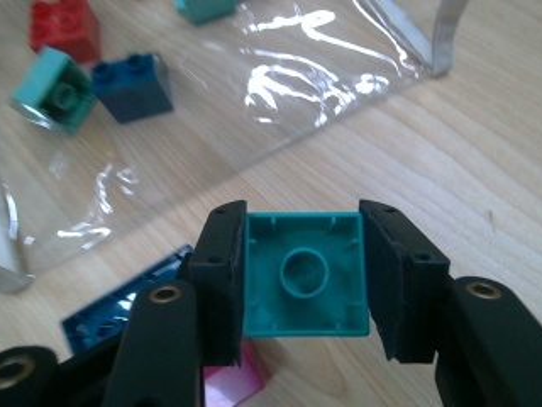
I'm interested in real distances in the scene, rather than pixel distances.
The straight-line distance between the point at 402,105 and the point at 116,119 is 5.9in.
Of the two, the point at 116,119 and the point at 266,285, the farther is the point at 116,119.
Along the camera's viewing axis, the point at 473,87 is 7.5in out.
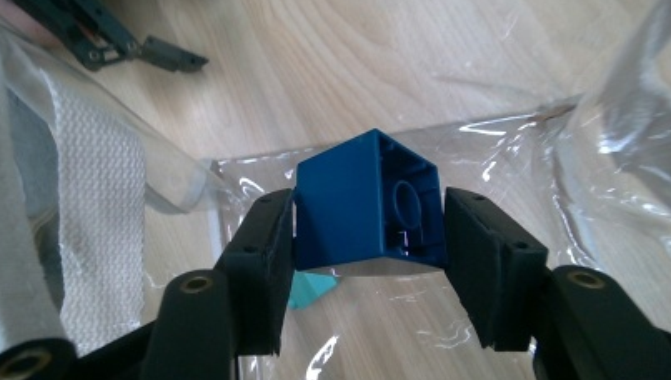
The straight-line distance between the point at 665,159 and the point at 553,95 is 3.2in.
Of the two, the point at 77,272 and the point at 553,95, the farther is the point at 553,95.
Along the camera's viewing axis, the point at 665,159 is 9.3in out.
